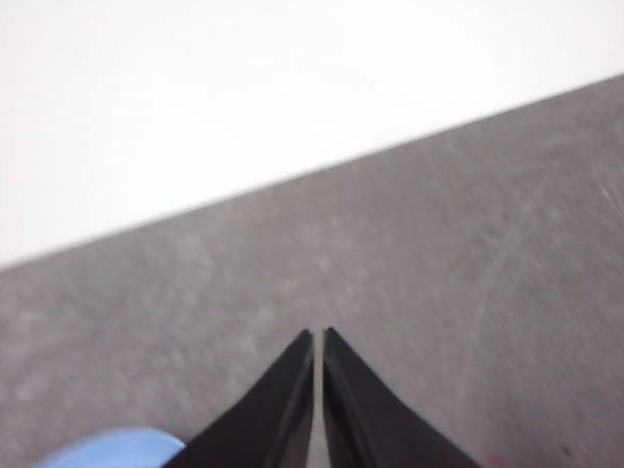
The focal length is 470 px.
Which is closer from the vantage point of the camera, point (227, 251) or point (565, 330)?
point (565, 330)

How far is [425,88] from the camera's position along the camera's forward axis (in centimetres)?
67.5

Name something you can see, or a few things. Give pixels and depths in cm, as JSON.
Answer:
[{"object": "blue plate", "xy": [110, 450], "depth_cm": 33.7}, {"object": "desk", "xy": [475, 276], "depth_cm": 40.6}]

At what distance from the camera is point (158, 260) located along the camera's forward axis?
63.9cm

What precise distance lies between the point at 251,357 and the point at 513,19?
55.5cm

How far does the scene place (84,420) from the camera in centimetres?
40.6

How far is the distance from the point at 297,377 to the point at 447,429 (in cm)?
23.4

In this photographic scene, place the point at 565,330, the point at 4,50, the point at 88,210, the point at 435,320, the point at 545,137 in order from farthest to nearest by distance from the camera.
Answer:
the point at 88,210, the point at 4,50, the point at 545,137, the point at 435,320, the point at 565,330

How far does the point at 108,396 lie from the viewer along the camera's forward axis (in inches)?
16.69

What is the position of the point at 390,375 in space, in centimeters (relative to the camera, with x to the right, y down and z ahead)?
(5.7, 10.3, 34.2)

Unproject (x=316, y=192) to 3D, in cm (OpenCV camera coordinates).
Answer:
(0.6, -5.9, 66.6)

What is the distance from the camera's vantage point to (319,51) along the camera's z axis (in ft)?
2.120

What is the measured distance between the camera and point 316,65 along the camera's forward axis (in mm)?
655

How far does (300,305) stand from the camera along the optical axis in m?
0.450

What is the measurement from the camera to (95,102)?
0.677 m

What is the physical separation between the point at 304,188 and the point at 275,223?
0.310 ft

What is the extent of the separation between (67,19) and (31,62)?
0.269 ft

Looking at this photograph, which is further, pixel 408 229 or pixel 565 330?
pixel 408 229
